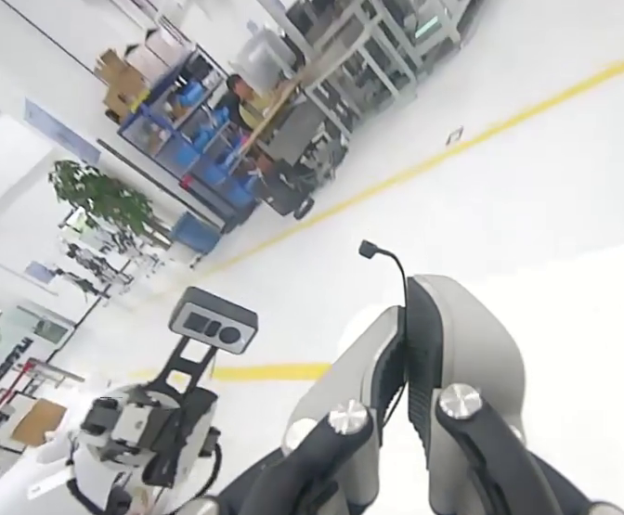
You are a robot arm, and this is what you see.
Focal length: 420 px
- For this image, determine the depth of point (344, 291). Round it.
- around 2.4 m
- What distance is there between point (481, 253) and point (193, 5)? Round it.
- around 5.4 m
- I want the one farther from the camera, point (481, 253) or point (612, 8).
- point (612, 8)
- If you stretched a string from point (167, 87) straight to point (271, 70), how long would it be? Round it.
- around 1.4 m
